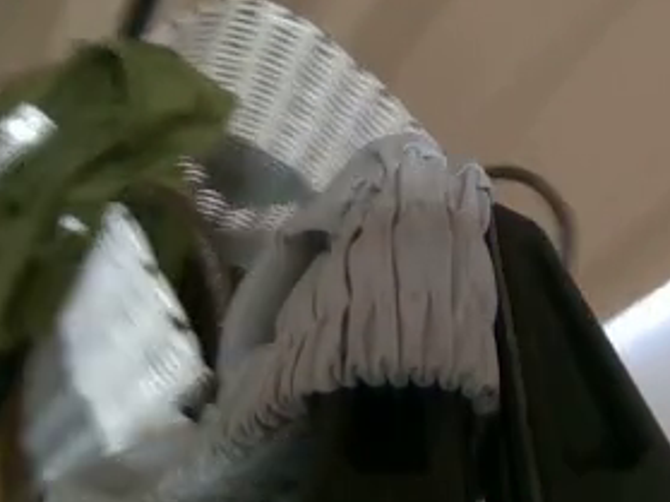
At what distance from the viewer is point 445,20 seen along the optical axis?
2.809 feet

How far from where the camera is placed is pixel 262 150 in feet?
2.417

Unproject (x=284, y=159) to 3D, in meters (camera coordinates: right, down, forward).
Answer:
(-0.045, -0.084, 0.731)

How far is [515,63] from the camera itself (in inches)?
35.46

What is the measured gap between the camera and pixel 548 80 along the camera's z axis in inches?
36.29

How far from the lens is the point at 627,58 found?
0.891 m

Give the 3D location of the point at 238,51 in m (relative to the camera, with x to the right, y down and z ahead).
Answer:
(-0.082, -0.173, 0.693)

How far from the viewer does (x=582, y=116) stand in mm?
964

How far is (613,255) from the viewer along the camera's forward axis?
1094 mm

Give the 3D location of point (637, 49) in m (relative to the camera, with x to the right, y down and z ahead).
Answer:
(0.350, -0.233, 0.880)

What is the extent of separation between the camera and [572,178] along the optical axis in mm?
1044

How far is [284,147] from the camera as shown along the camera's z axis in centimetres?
72.5
